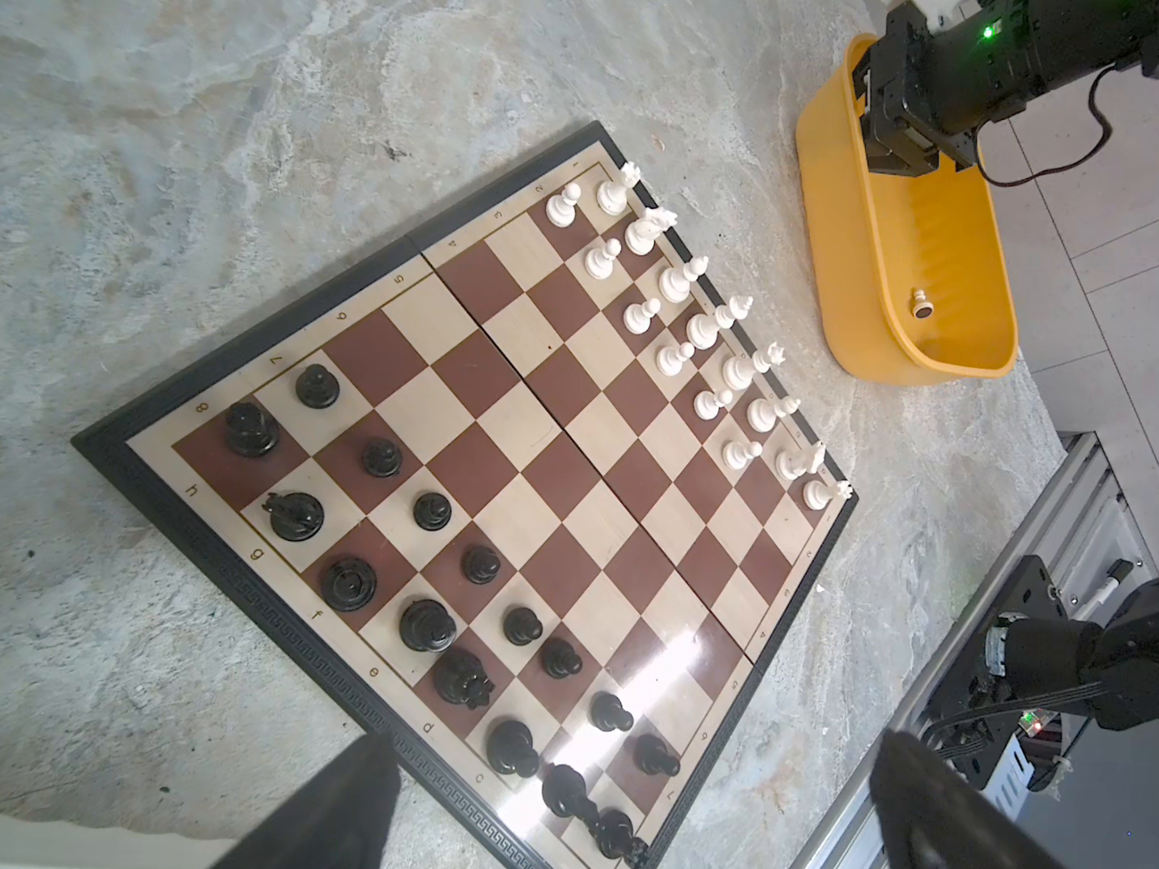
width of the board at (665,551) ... 29.4 centimeters.
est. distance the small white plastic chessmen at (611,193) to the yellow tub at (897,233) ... 31.2 centimeters.
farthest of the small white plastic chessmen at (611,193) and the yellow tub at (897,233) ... The yellow tub.
